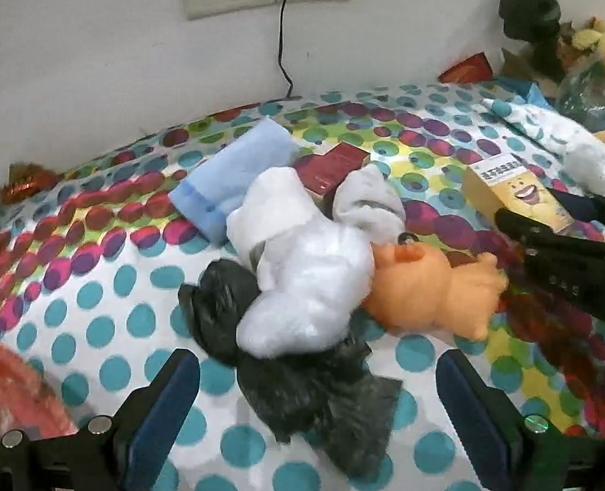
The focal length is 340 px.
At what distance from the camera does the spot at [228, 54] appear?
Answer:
30.4cm
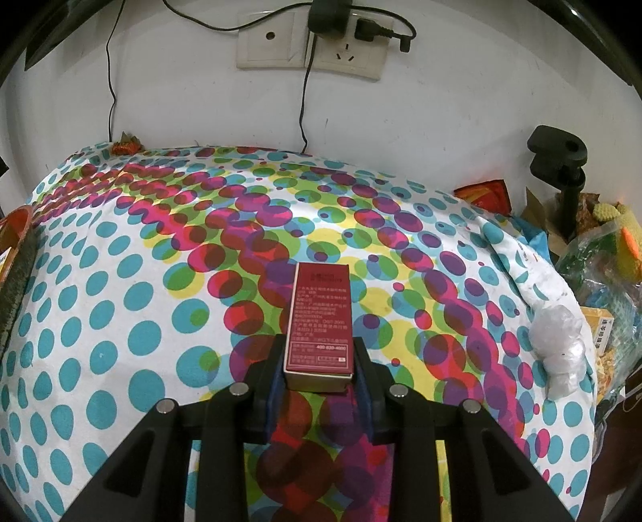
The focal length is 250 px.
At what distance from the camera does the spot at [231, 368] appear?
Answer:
11.8cm
